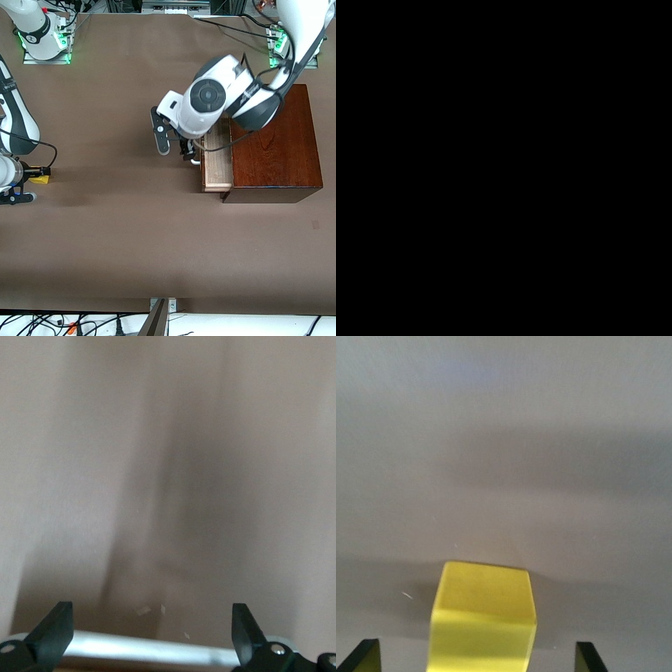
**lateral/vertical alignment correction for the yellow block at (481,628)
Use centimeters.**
Needs 0.1 cm to the right and 1.5 cm up to point at the yellow block at (481,628).

